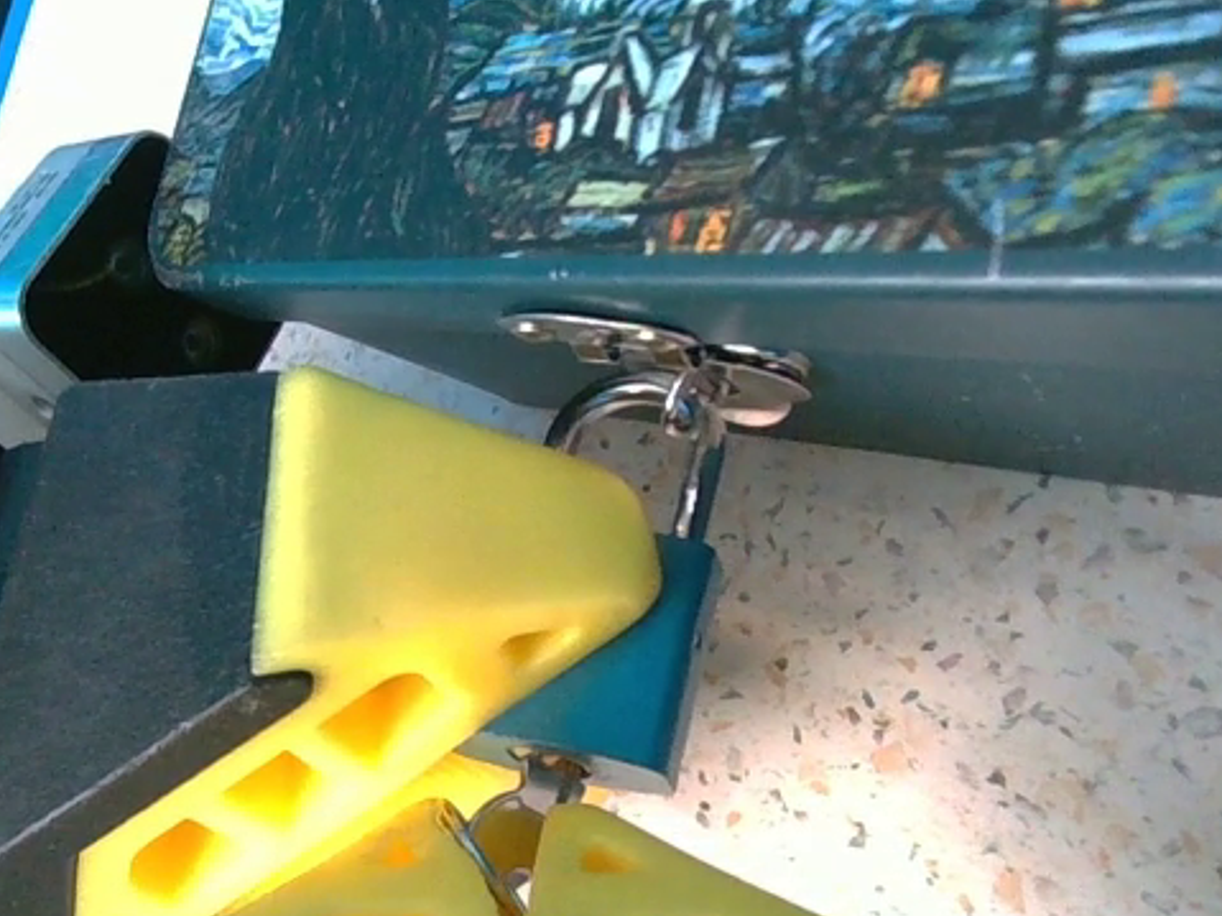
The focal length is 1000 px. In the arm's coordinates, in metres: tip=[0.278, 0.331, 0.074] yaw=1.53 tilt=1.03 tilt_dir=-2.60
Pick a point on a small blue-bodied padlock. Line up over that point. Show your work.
Small blue-bodied padlock: at (616, 713)
Where the gripper would land: (830, 857)
Error right in the image: about 0.008 m (measured parallel to the ground, though from here the point appears left of the landing spot)
Error up in the image: about 0.013 m
Image right, in the arm's axes = (cos(yaw), sin(yaw)) = (cos(1.53), sin(1.53)) = (0.041, 0.999)
Image up, in the arm's axes = (-sin(yaw), cos(yaw)) = (-0.999, 0.041)
Move = error right * image right + error up * image up = 0.008 * (0.041, 0.999) + 0.013 * (-0.999, 0.041) = (-0.013, 0.009) m
Target = tip + move = (0.278, 0.331) + (-0.013, 0.009) = (0.265, 0.340) m
Length of the move = sqrt((-0.013)^2 + 0.009^2) = 0.016 m
Lined up already (within 0.02 m)? 0.016 < 0.02, so yes
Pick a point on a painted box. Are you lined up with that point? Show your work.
Painted box: at (968, 139)
Where the gripper would land: (830, 857)
Error right in the image: about 0.052 m
Error up in the image: about 0.046 m
Image right, in the arm's axes = (cos(yaw), sin(yaw)) = (cos(1.53), sin(1.53)) = (0.041, 0.999)
Image up, in the arm's axes = (-sin(yaw), cos(yaw)) = (-0.999, 0.041)
Move = error right * image right + error up * image up = 0.052 * (0.041, 0.999) + 0.046 * (-0.999, 0.041) = (-0.044, 0.054) m
Target = tip + move = (0.278, 0.331) + (-0.044, 0.054) = (0.234, 0.385) m
Length of the move = sqrt((-0.044)^2 + 0.054^2) = 0.070 m
Lined up (within 0.02 m)? 0.070 >= 0.02, so no
